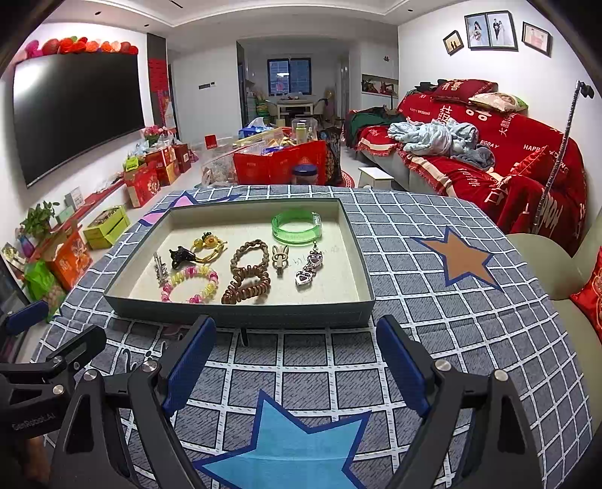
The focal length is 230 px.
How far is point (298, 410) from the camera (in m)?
0.149
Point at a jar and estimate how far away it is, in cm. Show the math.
Location: (304, 173)
Edge pixels: (292, 174), (317, 174)
Apparent size = 317 - 292 = 25 px
Actual size ~ 8.6 cm
Depth = focal length * actual size / apparent size = 230 * 8.6 / 25 = 79.1 cm
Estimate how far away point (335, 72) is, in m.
4.483
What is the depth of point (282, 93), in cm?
492.9
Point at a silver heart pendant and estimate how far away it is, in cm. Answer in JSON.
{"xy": [304, 277], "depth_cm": 25.6}
